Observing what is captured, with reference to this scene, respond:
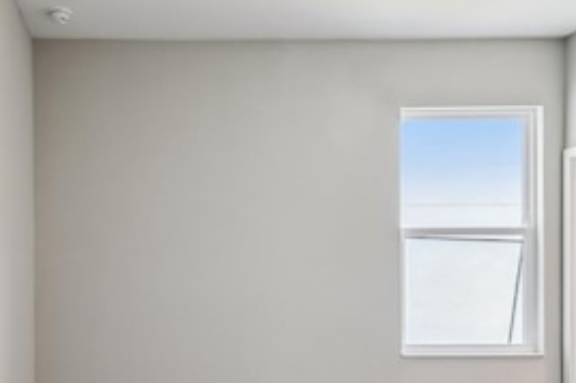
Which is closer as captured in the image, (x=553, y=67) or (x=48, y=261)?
(x=48, y=261)

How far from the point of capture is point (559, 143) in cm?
428

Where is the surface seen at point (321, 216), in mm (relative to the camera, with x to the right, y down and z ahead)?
(179, 170, 3944)

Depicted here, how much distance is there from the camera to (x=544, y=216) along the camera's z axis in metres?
4.19

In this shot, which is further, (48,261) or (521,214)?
(521,214)

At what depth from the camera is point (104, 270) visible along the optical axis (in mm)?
3633

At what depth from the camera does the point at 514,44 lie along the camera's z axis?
4.32m

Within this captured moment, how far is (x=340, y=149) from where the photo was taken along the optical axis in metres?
4.03

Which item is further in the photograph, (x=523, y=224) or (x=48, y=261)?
(x=523, y=224)

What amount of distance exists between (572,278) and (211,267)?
7.07 ft

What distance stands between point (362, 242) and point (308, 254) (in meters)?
0.34

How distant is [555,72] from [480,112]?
499 millimetres

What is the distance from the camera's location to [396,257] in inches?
157

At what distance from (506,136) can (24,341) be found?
319 cm

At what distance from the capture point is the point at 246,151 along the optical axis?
391cm

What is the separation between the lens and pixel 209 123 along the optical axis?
3.90 m

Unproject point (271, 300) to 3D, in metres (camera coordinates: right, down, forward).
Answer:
(-0.11, 0.67, 3.81)

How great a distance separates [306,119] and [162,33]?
101cm

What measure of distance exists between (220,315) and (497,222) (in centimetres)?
182

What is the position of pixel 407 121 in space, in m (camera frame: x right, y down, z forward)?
(0.70, -0.40, 4.21)

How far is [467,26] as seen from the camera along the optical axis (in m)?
4.08
